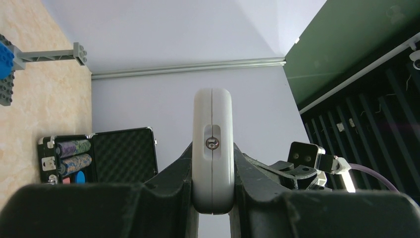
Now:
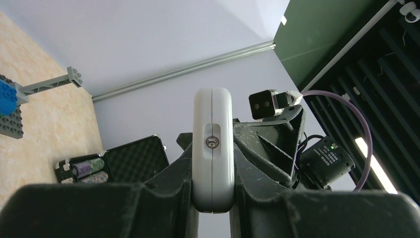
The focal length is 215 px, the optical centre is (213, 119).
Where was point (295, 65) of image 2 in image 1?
[297, 84]
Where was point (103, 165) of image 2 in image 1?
[89, 148]
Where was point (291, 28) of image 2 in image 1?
[302, 49]
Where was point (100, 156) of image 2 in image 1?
[88, 138]
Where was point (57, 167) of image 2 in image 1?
[40, 142]
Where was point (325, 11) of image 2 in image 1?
[339, 39]
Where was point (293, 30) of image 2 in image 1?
[304, 51]
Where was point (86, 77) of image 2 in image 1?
[91, 52]
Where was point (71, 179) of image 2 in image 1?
[52, 158]
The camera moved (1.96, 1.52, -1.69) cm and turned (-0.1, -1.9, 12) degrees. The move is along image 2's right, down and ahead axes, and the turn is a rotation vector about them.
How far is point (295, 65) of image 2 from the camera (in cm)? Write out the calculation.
Match in image 1: (297, 84)
Lens distortion: small
Without the rotation = (297, 84) rotated by (0.1, 1.9, -12) degrees = (296, 65)
Parallax in x = 296 - 295 = 1 px, too small to triangulate
Estimated depth ~ 201.1 cm
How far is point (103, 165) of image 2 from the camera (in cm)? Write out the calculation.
Match in image 1: (89, 148)
Lens distortion: small
Without the rotation = (89, 148) rotated by (0.1, 1.9, -12) degrees = (107, 171)
Parallax in y = 171 - 165 = 6 px, too small to triangulate
Estimated depth ~ 68.1 cm
